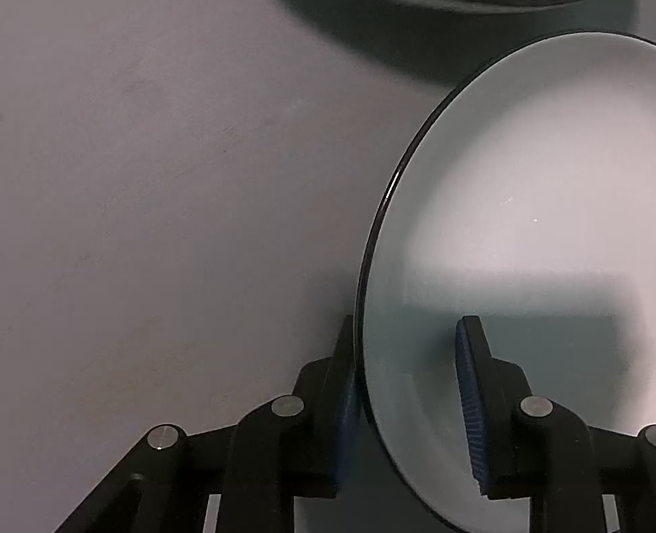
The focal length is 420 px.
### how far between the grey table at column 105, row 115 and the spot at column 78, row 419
Straight-line distance, the grey table at column 105, row 115 to the spot at column 78, row 419: 0.100 metres.

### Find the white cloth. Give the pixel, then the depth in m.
I can't see the white cloth here.

